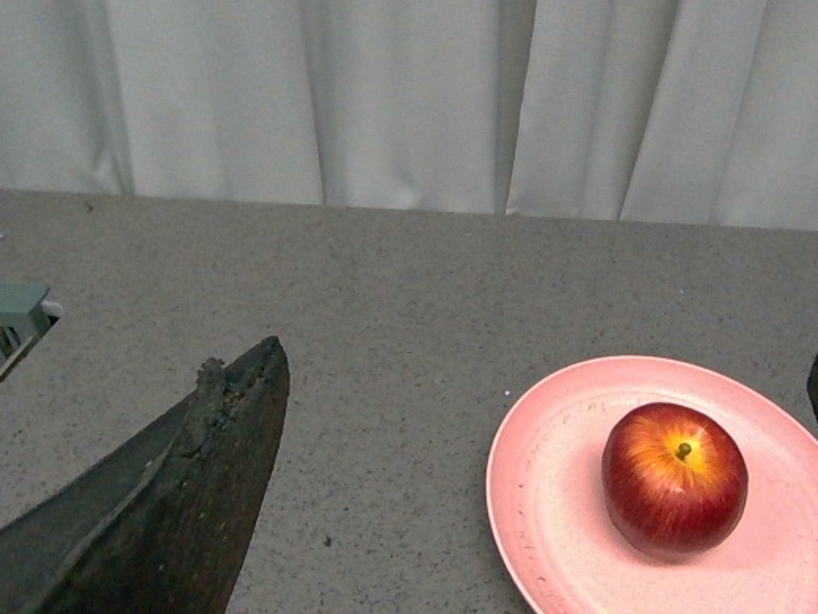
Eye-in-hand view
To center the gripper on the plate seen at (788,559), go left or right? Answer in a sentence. With respect to the fingers, the plate seen at (788,559) is located on the right.
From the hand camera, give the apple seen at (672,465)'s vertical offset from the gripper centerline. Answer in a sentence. In the end effector frame, the vertical misalignment between the approach axis and the apple seen at (672,465) is 0.205 m down.
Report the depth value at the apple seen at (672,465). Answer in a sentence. The picture puts the apple seen at (672,465) at a depth of 0.339 m.
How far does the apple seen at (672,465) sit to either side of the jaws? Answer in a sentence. To be in line with the apple seen at (672,465), the fingertips should slide 0.092 m right.
